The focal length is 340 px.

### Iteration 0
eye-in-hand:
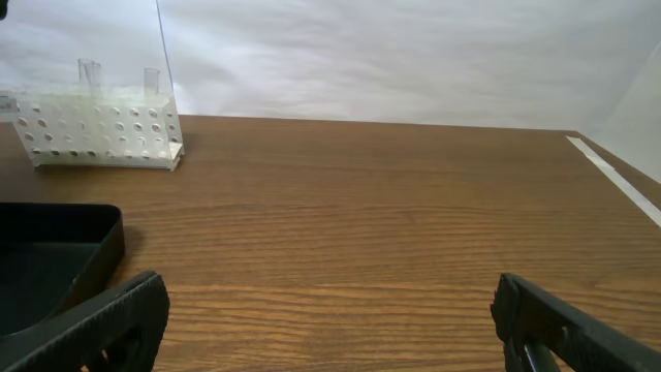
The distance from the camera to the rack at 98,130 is 41.0 centimetres.

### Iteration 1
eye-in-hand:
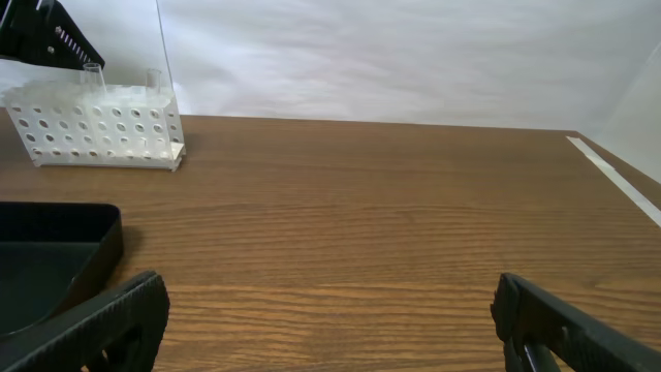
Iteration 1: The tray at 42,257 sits 33.5 centimetres from the gripper's fingertips.

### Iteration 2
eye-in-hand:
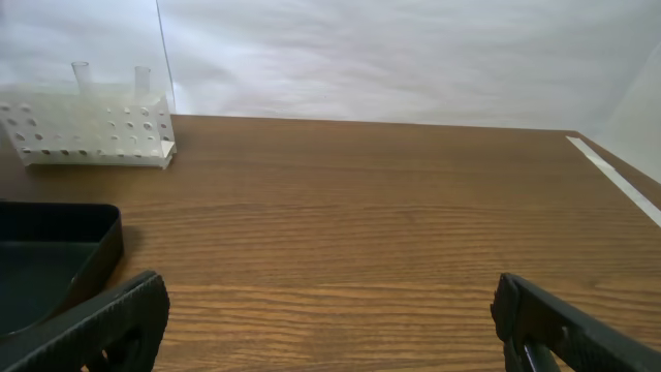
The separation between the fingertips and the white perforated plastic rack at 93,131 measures 43.9 centimetres.

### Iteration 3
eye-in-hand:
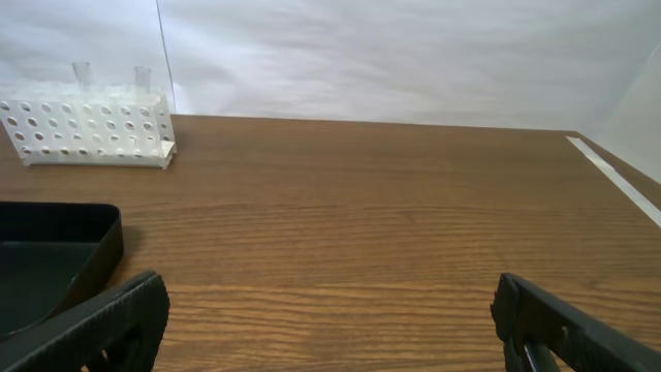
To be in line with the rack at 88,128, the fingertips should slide 31.6 centimetres to the left.

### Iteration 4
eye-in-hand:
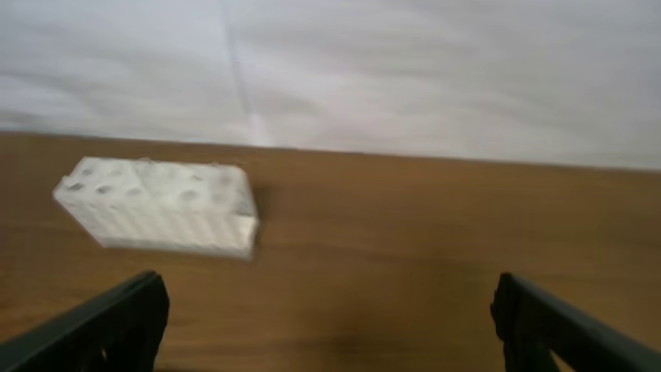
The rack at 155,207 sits 27.8 centimetres from the gripper's fingertips.
